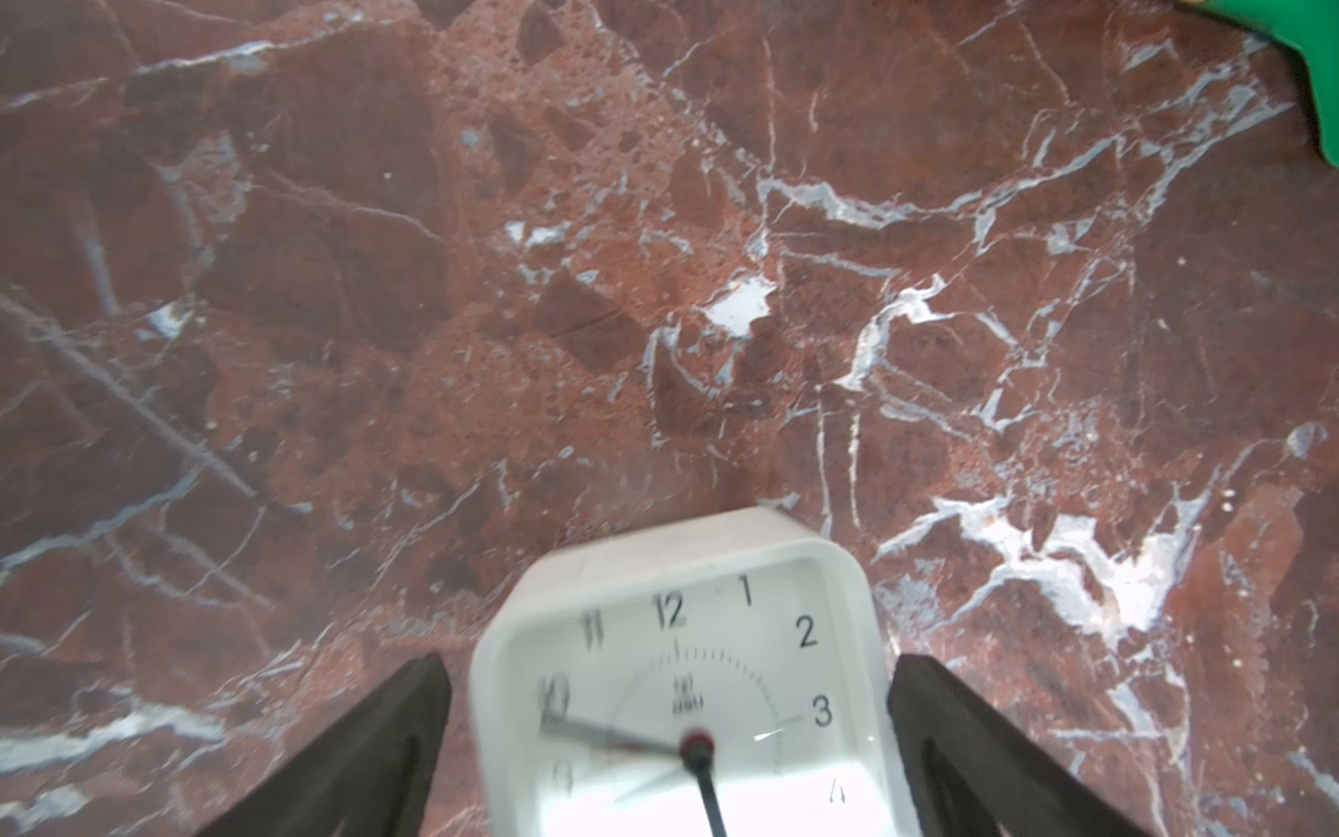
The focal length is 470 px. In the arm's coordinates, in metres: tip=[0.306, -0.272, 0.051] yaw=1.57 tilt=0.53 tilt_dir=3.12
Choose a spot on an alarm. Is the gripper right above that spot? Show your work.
Alarm: pixel (681, 675)
Going straight down, the gripper lands at: (668, 666)
Offset right in the image ≈ 0.003 m
Offset up in the image ≈ -0.002 m
Image right, in the arm's axes = (cos(yaw), sin(yaw)) = (cos(1.57), sin(1.57)) = (0.001, 1.000)
Image up, in the arm's axes = (-sin(yaw), cos(yaw)) = (-1.000, 0.001)
Move = offset right · image right + offset up · image up = 0.003 · (0.001, 1.000) + (-0.002) · (-1.000, 0.001) = (0.002, 0.003) m
Goal = tip + move = (0.306, -0.272) + (0.002, 0.003) = (0.308, -0.269) m
Distance to move = √(0.002² + 0.003²) = 0.004 m
Lined up (within 0.02 m)? 0.004 < 0.02, so yes
